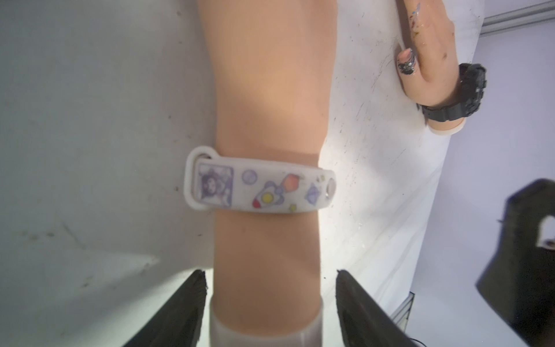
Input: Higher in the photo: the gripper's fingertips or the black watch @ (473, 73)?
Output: In the photo, the black watch @ (473, 73) appears higher than the gripper's fingertips.
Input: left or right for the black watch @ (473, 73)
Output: Pretty sure it's right.
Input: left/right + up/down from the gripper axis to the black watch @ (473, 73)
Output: Go 9.7 inches right and 3.2 inches up.
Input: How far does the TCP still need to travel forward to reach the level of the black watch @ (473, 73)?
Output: 7.9 inches more.
